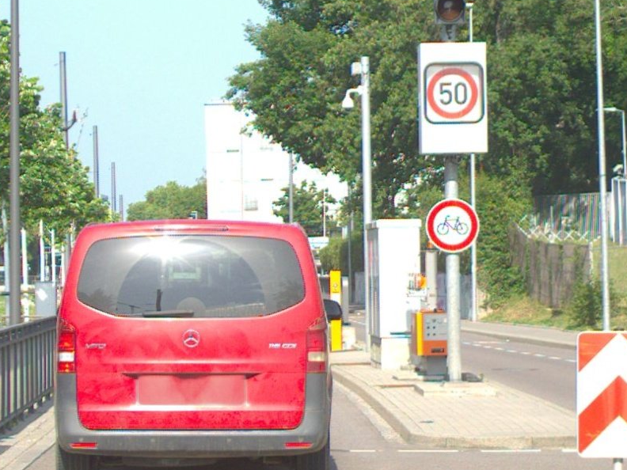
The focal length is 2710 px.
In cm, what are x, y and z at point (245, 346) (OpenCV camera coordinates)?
(-44, 71, 1735)

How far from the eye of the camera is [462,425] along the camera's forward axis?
24810mm

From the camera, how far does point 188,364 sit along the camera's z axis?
17.3 metres

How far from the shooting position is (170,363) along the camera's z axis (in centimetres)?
1732

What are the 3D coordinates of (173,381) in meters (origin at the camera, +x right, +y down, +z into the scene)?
(-0.90, 0.93, 17.32)

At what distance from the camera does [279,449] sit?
17.3 meters

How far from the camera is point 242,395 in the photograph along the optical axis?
17.5 metres

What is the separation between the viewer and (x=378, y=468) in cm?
2073

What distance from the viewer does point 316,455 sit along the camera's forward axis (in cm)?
1730

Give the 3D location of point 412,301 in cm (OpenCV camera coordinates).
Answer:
(143, 96, 3919)

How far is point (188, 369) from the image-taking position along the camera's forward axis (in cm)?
1732

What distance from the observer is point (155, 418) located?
17.3 m
